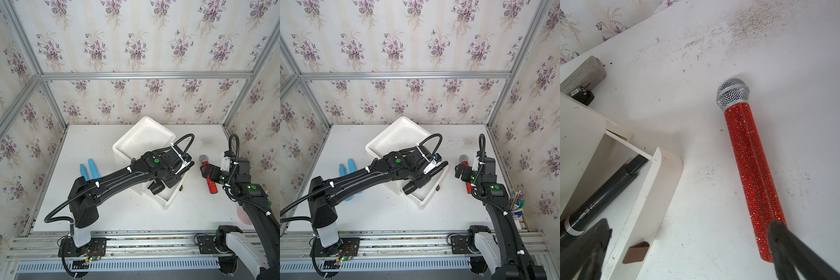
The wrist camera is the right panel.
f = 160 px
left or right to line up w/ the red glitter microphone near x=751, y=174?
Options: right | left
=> right
